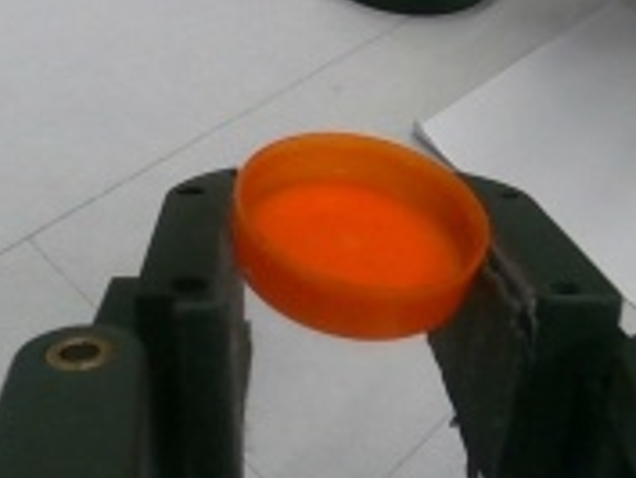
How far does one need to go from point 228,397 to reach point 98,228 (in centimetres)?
10.5

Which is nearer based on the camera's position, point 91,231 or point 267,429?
point 267,429

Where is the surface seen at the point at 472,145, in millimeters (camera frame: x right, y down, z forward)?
(41, -25, 214)

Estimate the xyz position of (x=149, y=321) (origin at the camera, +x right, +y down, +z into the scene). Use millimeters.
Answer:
(-18, 9, 81)

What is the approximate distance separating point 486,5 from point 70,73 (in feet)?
0.439

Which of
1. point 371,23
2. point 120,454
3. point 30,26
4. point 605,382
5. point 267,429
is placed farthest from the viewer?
point 371,23

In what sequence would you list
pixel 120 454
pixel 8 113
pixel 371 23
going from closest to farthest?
pixel 120 454 → pixel 8 113 → pixel 371 23

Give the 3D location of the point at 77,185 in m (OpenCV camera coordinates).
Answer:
(-0.057, -0.012, 0.184)

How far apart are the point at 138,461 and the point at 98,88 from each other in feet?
0.526

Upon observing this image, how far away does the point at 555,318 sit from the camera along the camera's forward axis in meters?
0.082

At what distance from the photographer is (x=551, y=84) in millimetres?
238

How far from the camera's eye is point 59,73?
0.677ft

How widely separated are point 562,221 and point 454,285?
121 mm

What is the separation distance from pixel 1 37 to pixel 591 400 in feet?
0.611

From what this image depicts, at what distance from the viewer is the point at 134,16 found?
0.227 meters

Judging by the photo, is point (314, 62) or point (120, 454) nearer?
point (120, 454)

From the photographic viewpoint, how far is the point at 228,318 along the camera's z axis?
8.2 cm

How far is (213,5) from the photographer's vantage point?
0.772 ft

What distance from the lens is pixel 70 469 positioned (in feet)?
0.198

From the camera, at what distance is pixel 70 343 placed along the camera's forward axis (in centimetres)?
7.7

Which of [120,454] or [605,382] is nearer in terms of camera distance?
[120,454]

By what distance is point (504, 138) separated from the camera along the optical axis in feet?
0.718

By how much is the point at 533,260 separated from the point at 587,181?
0.437 feet
